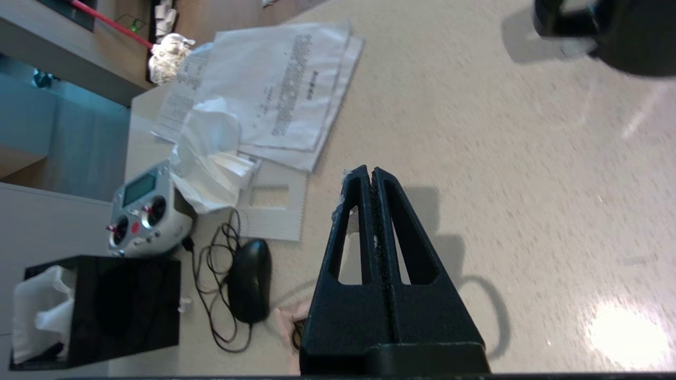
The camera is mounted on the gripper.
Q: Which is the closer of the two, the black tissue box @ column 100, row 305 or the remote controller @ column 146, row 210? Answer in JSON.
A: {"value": "black tissue box"}
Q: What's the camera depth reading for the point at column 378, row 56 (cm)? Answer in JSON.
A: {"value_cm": 48.5}
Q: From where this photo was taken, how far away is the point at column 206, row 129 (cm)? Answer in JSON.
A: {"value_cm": 58.9}
